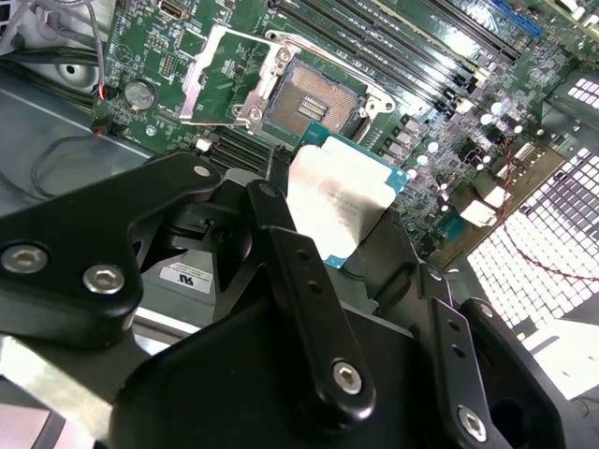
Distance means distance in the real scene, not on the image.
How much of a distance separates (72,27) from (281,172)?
228mm

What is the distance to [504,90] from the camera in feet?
0.848

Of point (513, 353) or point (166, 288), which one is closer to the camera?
point (513, 353)

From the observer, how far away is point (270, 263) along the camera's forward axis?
86 mm

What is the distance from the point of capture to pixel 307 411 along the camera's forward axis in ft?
0.196

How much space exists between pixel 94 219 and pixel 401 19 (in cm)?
23.1

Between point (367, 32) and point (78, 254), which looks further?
point (367, 32)

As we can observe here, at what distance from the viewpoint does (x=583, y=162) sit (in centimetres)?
24.1

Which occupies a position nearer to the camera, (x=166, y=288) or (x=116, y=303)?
(x=116, y=303)

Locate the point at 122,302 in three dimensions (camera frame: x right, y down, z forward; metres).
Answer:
(-0.029, 0.013, 0.061)

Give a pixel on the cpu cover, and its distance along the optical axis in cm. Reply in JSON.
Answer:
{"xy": [197, 84], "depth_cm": 21.0}

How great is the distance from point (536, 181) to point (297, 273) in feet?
0.841

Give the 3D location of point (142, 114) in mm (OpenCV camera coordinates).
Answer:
(-116, -80, 275)

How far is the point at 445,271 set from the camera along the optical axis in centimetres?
31.5

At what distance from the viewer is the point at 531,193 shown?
10.54 inches

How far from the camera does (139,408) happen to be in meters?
0.052

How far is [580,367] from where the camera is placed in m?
0.486

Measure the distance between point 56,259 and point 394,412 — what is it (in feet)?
0.220
